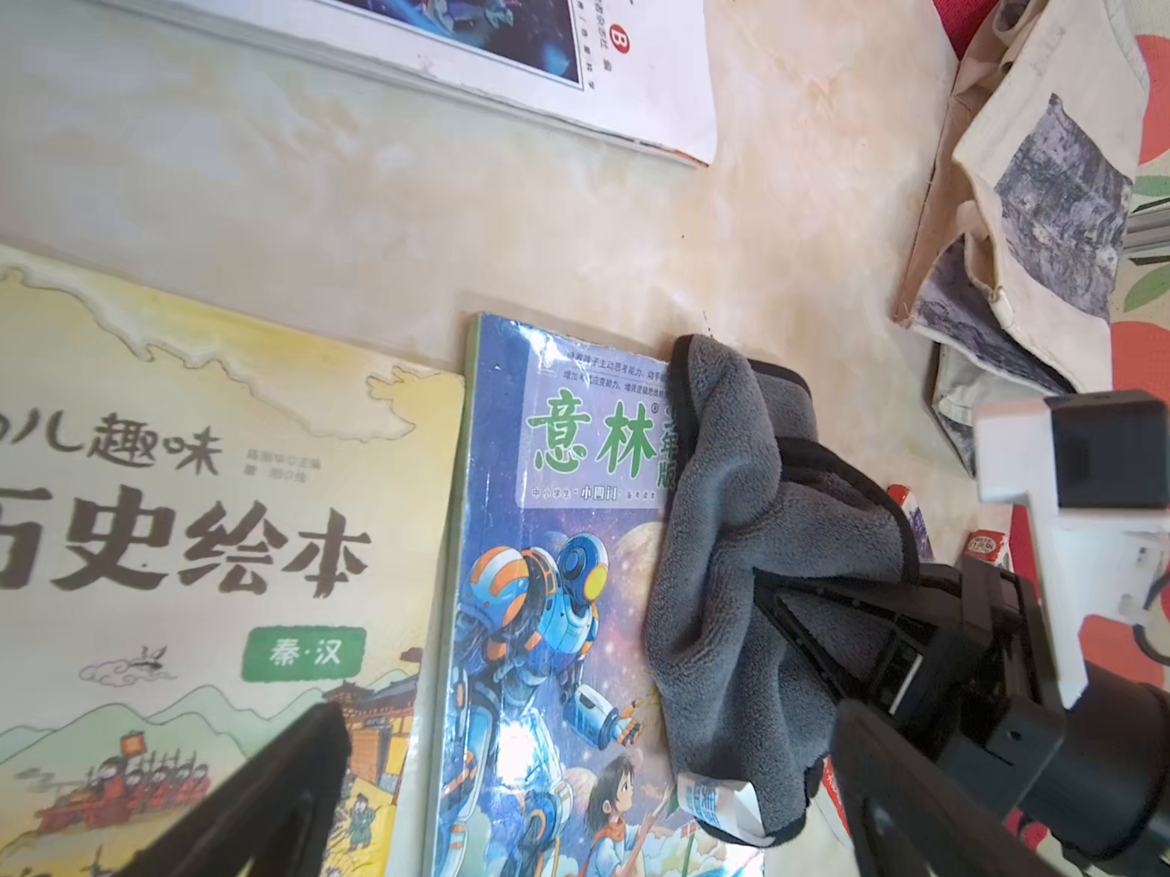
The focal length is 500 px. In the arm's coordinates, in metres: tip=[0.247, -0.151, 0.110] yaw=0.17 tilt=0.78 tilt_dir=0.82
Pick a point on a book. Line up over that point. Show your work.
Book: pixel (166, 476)
Spot straight below the gripper: (416, 594)
Offset right in the picture ~ -0.063 m
Offset up in the picture ~ 0.040 m
Picture right, in the arm's axes = (cos(yaw), sin(yaw)) = (cos(0.17), sin(0.17)) = (0.986, 0.169)
Picture up, in the arm's axes = (-sin(yaw), cos(yaw)) = (-0.169, 0.986)
Move = offset right * picture right + offset up * picture up = -0.063 * (0.986, 0.169) + 0.040 * (-0.169, 0.986) = (-0.069, 0.029) m
Goal = tip + move = (0.247, -0.151) + (-0.069, 0.029) = (0.178, -0.122) m
Length of the move = sqrt((-0.069)**2 + 0.029**2) = 0.075 m
Already lined up (within 0.02 m)? 0.075 >= 0.02, so no
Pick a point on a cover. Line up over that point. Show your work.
Cover: pixel (600, 66)
Spot straight below the gripper: (416, 594)
Offset right in the picture ~ 0.073 m
Offset up in the picture ~ 0.188 m
Picture right, in the arm's axes = (cos(yaw), sin(yaw)) = (cos(0.17), sin(0.17)) = (0.986, 0.169)
Picture up, in the arm's axes = (-sin(yaw), cos(yaw)) = (-0.169, 0.986)
Move = offset right * picture right + offset up * picture up = 0.073 * (0.986, 0.169) + 0.188 * (-0.169, 0.986) = (0.040, 0.198) m
Goal = tip + move = (0.247, -0.151) + (0.040, 0.198) = (0.287, 0.047) m
Length of the move = sqrt(0.040**2 + 0.198**2) = 0.202 m
Already lined up (within 0.02 m)? 0.202 >= 0.02, so no
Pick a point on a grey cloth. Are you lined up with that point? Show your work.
Grey cloth: pixel (759, 514)
Spot straight below the gripper: (416, 594)
Offset right in the picture ~ 0.136 m
Offset up in the picture ~ 0.016 m
Picture right, in the arm's axes = (cos(yaw), sin(yaw)) = (cos(0.17), sin(0.17)) = (0.986, 0.169)
Picture up, in the arm's axes = (-sin(yaw), cos(yaw)) = (-0.169, 0.986)
Move = offset right * picture right + offset up * picture up = 0.136 * (0.986, 0.169) + 0.016 * (-0.169, 0.986) = (0.131, 0.039) m
Goal = tip + move = (0.247, -0.151) + (0.131, 0.039) = (0.378, -0.112) m
Length of the move = sqrt(0.131**2 + 0.039**2) = 0.137 m
Lined up (within 0.02 m)? 0.137 >= 0.02, so no
